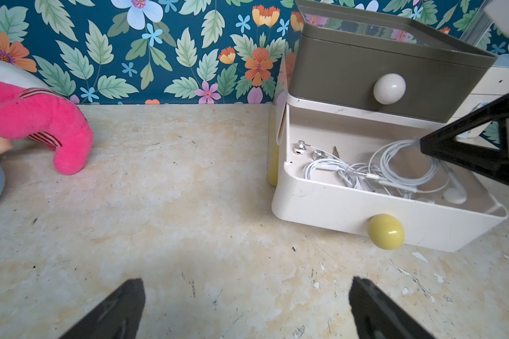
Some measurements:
**Question:** Would moving the gripper right in the camera's view bring it closer to the pale knob @ (390, 87)?
**Answer:** Yes.

**Question:** If the photo is revealed on screen with a downward wipe, which of the yellow knob @ (385, 231) or the pale knob @ (390, 87) shows up first?
**Answer:** The pale knob.

**Question:** Is a right pan the correct fix for the pale knob @ (390, 87) being off-centre?
**Answer:** Yes.

